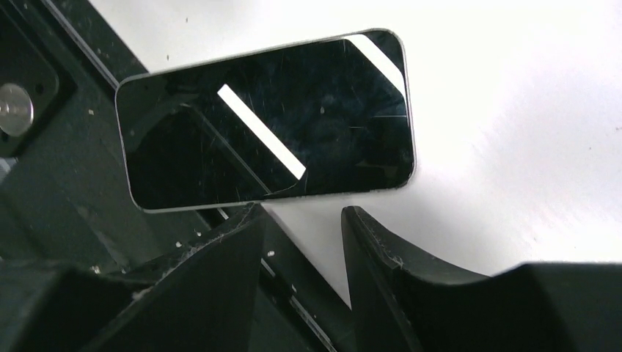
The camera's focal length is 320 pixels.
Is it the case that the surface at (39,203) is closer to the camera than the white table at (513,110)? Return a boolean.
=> false
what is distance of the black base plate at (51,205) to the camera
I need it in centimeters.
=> 19.7 centimeters
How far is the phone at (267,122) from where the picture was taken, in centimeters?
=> 15.4 centimeters
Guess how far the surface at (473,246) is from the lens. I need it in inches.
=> 5.5 inches
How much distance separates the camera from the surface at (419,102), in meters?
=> 0.141 meters
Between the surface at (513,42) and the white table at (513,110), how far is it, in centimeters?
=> 2.8 centimeters
